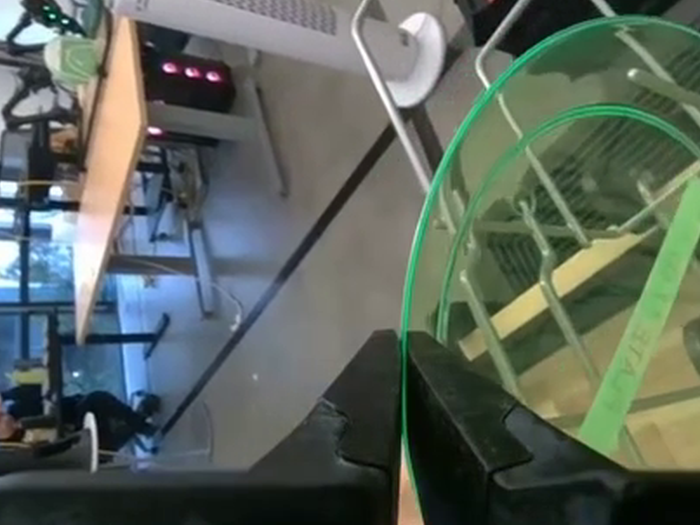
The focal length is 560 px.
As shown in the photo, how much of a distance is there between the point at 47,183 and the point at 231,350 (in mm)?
1555

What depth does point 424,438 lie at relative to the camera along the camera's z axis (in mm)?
85

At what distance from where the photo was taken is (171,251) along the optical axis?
3.890 meters

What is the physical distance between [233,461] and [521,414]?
322.4cm

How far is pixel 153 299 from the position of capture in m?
4.489

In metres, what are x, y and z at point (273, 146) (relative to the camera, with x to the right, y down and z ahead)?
(-0.365, -0.551, 2.679)

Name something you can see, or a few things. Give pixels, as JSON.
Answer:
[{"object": "green plate", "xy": [624, 251]}]

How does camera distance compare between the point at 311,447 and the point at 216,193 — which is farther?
the point at 216,193

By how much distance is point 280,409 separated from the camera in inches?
101.34

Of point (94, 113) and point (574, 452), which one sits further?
point (94, 113)

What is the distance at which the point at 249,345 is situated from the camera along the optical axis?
290.8 centimetres

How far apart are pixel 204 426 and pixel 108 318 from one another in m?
1.899

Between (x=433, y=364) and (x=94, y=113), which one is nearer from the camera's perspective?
(x=433, y=364)

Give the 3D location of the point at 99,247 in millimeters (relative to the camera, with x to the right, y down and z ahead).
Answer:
(-1192, -71, 2675)

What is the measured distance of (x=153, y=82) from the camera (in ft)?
9.579

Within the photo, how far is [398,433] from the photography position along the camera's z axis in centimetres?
6.9

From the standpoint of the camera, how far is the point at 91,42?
275.1 centimetres

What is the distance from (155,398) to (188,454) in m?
0.896
